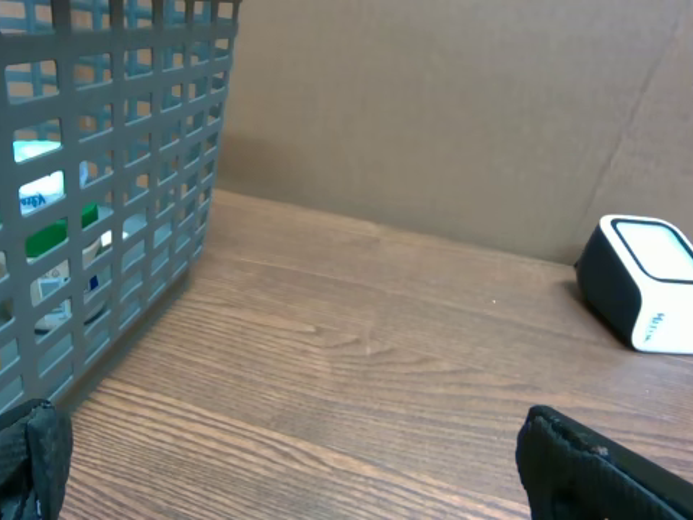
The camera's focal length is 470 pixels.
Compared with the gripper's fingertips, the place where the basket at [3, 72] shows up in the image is higher.
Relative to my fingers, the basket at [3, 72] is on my left.
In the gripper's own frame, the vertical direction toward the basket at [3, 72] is up.
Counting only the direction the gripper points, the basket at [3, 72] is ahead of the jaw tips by 9.8 cm.
